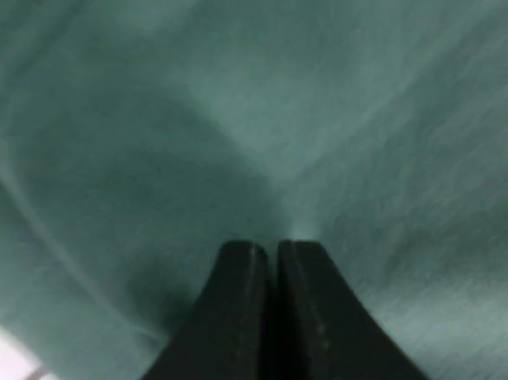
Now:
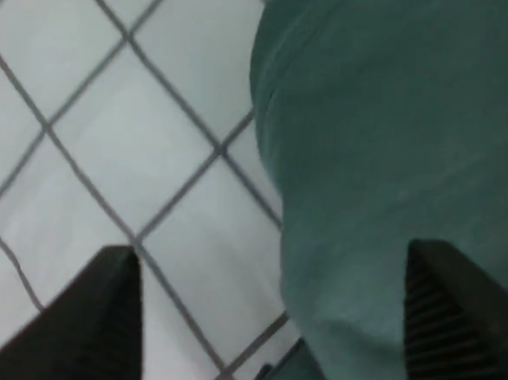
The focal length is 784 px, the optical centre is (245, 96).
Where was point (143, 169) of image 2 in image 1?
out of view
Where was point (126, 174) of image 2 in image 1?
out of view
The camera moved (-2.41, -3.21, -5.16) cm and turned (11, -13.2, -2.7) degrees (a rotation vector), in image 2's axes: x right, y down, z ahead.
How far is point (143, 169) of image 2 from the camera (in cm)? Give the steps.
Match in image 1: out of view, so can't triangulate
Estimated depth: about 27.1 cm
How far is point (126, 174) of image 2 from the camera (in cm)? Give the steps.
Match in image 1: out of view, so can't triangulate
Estimated depth: about 27.5 cm
